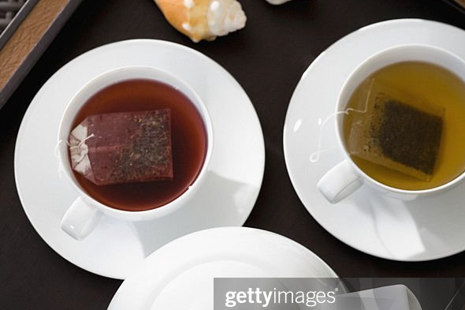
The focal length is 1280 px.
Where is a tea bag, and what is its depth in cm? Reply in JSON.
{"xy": [396, 131], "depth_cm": 77.6}
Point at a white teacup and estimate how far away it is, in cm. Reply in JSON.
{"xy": [392, 56], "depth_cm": 77.7}
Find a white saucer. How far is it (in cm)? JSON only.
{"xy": [196, 213], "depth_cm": 77.7}
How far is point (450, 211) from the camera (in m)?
0.783
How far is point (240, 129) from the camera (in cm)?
79.3
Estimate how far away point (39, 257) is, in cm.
79.1
